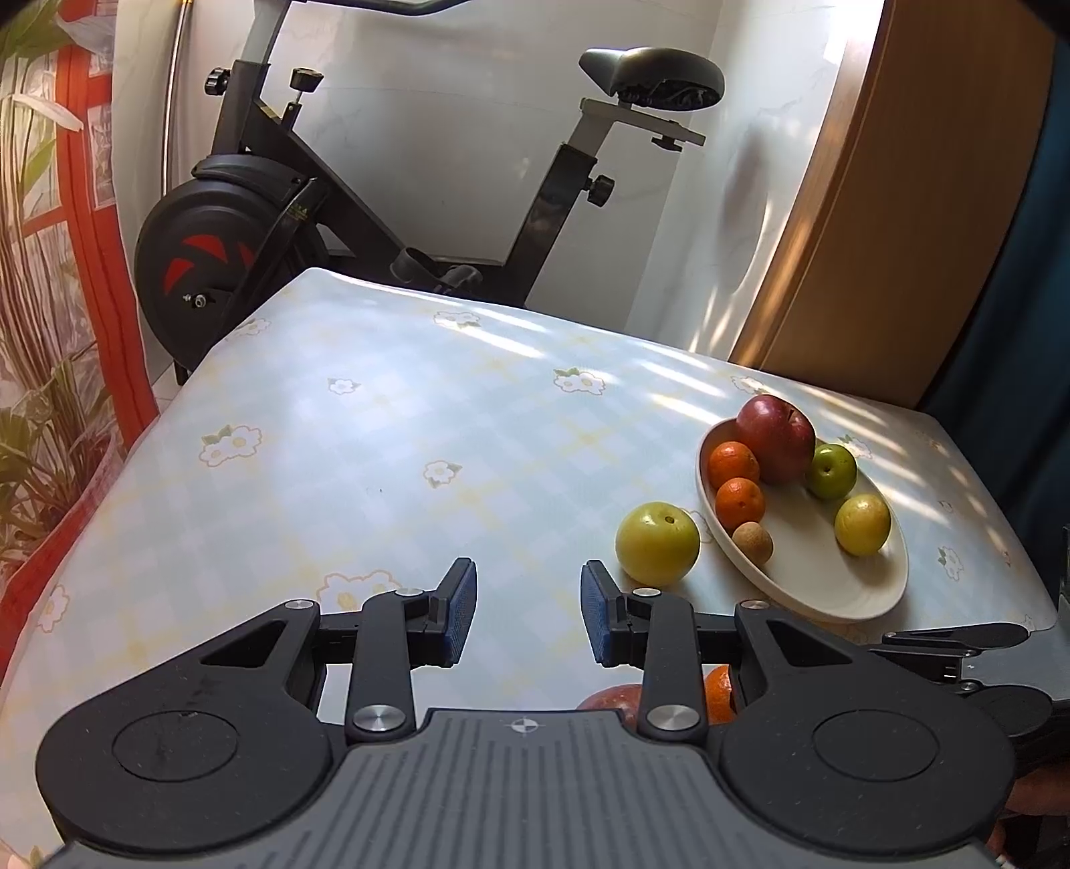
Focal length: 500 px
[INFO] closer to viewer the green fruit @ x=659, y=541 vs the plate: the green fruit
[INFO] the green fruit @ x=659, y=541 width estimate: 48 millimetres
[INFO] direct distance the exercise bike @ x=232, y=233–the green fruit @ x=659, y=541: 879 millimetres
